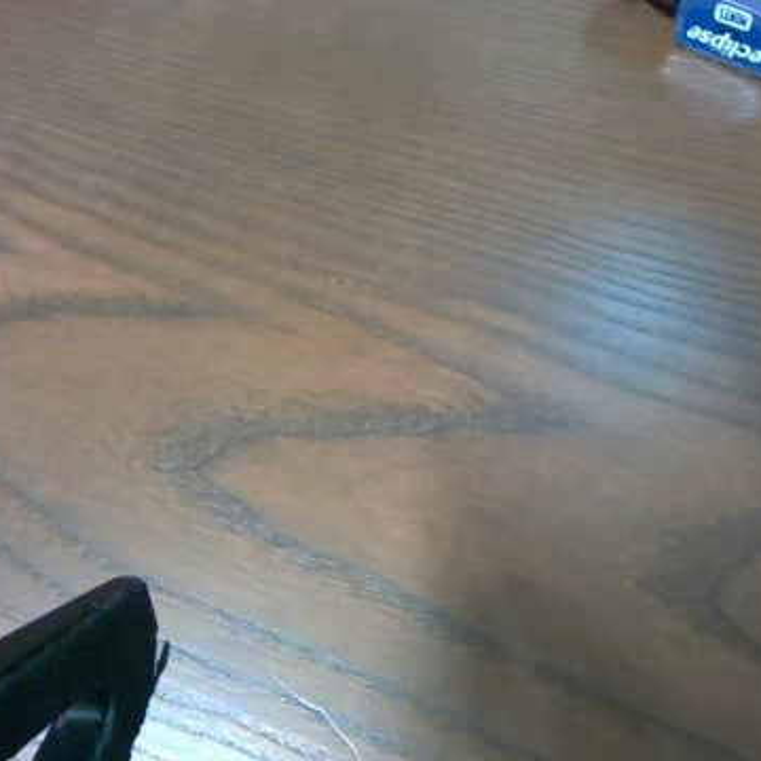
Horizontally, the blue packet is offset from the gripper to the right.
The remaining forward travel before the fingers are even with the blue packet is 18.9 cm.
